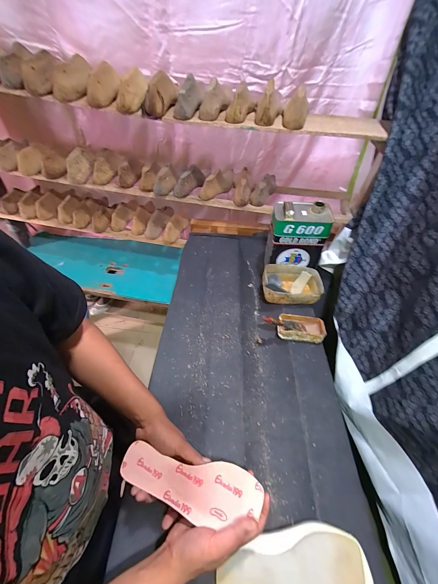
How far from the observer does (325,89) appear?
1070 mm

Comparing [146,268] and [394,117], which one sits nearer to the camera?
[394,117]

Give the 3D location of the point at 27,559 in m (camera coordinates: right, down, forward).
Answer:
(-0.176, 0.247, 0.220)

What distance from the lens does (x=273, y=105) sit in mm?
659

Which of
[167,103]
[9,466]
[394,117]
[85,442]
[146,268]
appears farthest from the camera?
[146,268]

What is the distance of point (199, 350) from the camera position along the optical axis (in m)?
0.658

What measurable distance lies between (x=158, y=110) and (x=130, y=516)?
3.182 ft

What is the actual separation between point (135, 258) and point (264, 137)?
86.8cm

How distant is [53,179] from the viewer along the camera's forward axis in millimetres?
876

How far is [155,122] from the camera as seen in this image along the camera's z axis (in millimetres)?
1032

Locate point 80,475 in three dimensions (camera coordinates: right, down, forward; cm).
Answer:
(-17.0, 22.5, 29.2)

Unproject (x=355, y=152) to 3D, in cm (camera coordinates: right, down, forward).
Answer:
(63.7, -65.4, 111.2)

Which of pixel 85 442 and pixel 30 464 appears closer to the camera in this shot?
pixel 30 464

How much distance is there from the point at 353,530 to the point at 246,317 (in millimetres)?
502

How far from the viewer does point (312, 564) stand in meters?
0.391

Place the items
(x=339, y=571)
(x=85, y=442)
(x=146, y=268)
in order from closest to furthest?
(x=85, y=442) → (x=339, y=571) → (x=146, y=268)

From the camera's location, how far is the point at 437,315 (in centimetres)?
50.0

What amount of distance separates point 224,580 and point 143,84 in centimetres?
108.4

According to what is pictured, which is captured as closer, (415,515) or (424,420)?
(424,420)

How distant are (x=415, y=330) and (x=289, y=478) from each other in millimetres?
427

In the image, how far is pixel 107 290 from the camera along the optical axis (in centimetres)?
112.5

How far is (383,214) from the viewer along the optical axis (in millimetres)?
693

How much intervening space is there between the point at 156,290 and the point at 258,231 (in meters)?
0.559
